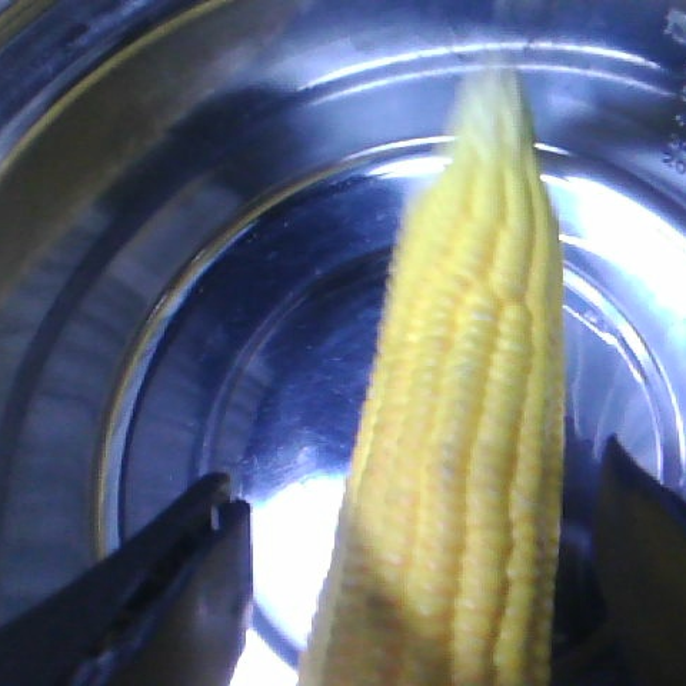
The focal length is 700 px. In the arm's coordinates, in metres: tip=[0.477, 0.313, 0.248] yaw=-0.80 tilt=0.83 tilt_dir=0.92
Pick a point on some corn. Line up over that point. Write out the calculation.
Corn: pixel (439, 592)
Spot straight below the gripper: (422, 519)
Error right in the image: about 0.002 m
Error up in the image: about -0.012 m
Image right, in the arm's axes = (cos(yaw), sin(yaw)) = (cos(-0.80), sin(-0.80)) = (0.697, -0.717)
Image up, in the arm's axes = (-sin(yaw), cos(yaw)) = (0.717, 0.697)
Move = error right * image right + error up * image up = 0.002 * (0.697, -0.717) + (-0.012) * (0.717, 0.697) = (-0.007, -0.010) m
New position = tip + move = (0.477, 0.313) + (-0.007, -0.010) = (0.470, 0.303) m
Distance to move = sqrt((-0.007)^2 + (-0.010)^2) = 0.012 m
Lined up to begin with (within 0.02 m)? 0.012 < 0.02, so yes
